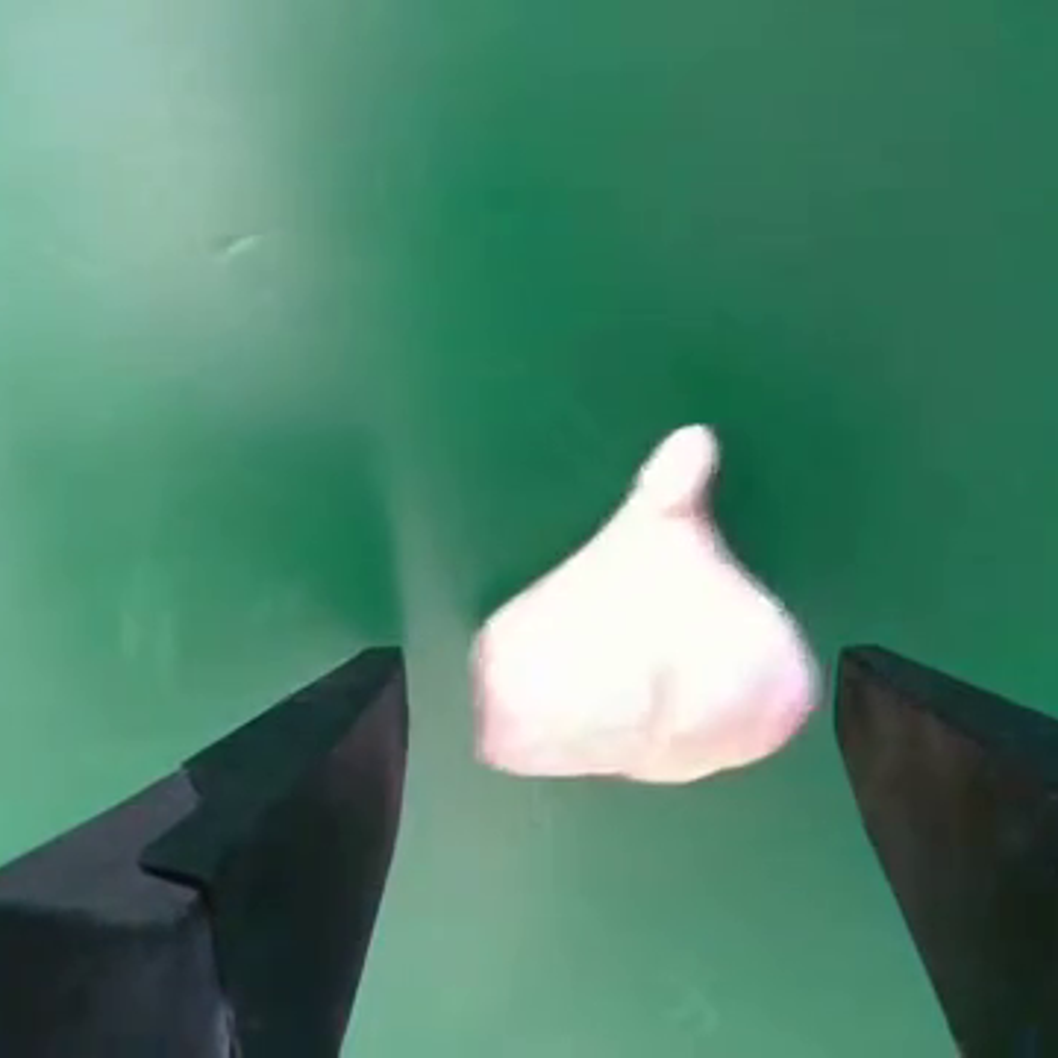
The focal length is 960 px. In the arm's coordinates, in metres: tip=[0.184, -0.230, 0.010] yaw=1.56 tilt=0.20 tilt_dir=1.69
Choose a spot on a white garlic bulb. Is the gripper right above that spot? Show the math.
White garlic bulb: pixel (648, 648)
Going straight down, the gripper lands at: (621, 703)
Gap right in the picture ~ 0.001 m
Gap up in the picture ~ 0.009 m
Picture right, in the arm's axes = (cos(yaw), sin(yaw)) = (cos(1.56), sin(1.56)) = (0.011, 1.000)
Picture up, in the arm's axes = (-sin(yaw), cos(yaw)) = (-1.000, 0.011)
Move = gap right * picture right + gap up * picture up = 0.001 * (0.011, 1.000) + 0.009 * (-1.000, 0.011) = (-0.009, 0.001) m
New position = tip + move = (0.184, -0.230) + (-0.009, 0.001) = (0.175, -0.229) m
Length of the move = sqrt((-0.009)**2 + 0.001**2) = 0.009 m
Lined up (within 0.02 m)? 0.009 < 0.02, so yes
